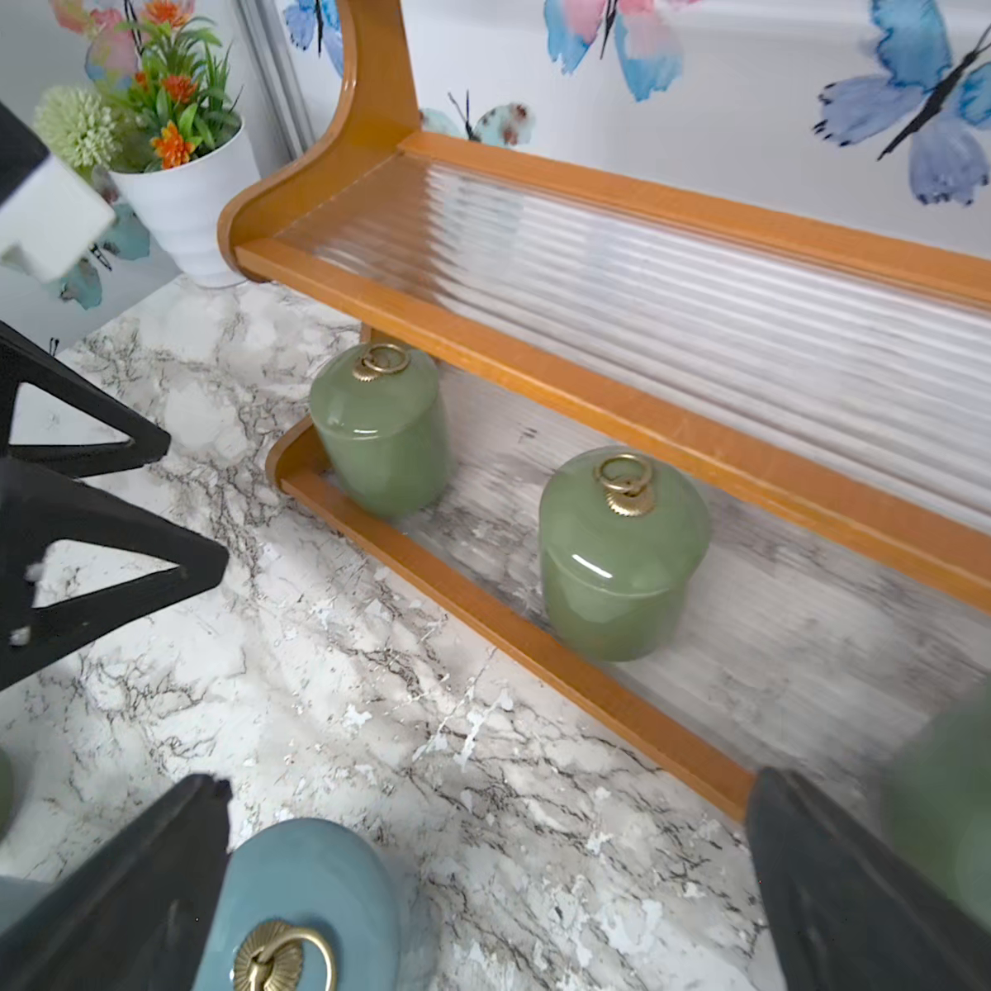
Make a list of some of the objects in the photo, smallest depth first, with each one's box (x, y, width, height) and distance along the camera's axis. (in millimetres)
1. blue lidded jar: [194, 818, 245, 173]; 179 mm
2. green lidded jar: [539, 448, 172, 214]; 230 mm
3. green lidded jar: [311, 343, 142, 176]; 293 mm
4. orange flower plant: [98, 0, 143, 171]; 466 mm
5. white flower pot: [110, 126, 150, 161]; 488 mm

